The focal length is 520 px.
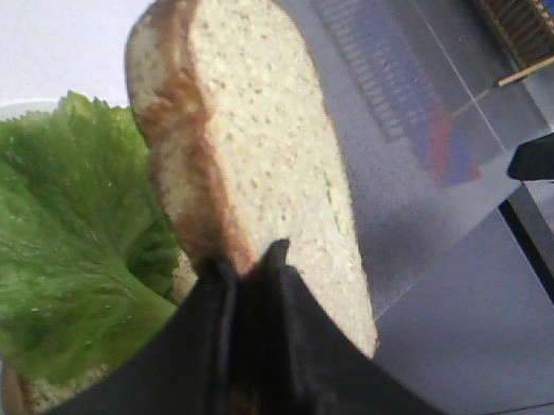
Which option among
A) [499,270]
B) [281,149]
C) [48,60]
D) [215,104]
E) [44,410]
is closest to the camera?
[215,104]

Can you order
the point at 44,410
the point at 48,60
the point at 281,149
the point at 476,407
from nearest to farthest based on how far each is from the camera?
the point at 281,149, the point at 44,410, the point at 48,60, the point at 476,407

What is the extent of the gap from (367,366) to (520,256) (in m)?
1.003

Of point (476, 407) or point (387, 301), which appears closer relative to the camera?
point (387, 301)

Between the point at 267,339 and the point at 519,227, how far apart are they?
997 mm

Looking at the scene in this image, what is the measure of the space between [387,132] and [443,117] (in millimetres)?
236

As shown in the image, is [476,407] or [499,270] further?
[476,407]

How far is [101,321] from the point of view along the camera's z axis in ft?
0.687

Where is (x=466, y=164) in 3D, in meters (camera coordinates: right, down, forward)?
(0.281, -0.065, 0.791)

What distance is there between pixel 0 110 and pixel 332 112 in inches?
14.25

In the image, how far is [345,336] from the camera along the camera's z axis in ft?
0.299

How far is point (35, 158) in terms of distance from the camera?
0.222 meters

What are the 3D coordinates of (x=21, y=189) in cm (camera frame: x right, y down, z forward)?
(-10.5, -0.7, 21.2)

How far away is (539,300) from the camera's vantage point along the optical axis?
3.278 feet

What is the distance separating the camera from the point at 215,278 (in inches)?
4.31

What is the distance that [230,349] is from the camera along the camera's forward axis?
105 mm

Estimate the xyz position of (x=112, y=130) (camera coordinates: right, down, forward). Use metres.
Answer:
(-0.075, -0.035, 0.233)

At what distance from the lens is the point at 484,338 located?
41.81 inches

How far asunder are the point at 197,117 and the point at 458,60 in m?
1.060

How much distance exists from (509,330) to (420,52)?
21.89 inches

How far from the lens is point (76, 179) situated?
22.5cm

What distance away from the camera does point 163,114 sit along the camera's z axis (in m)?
0.115
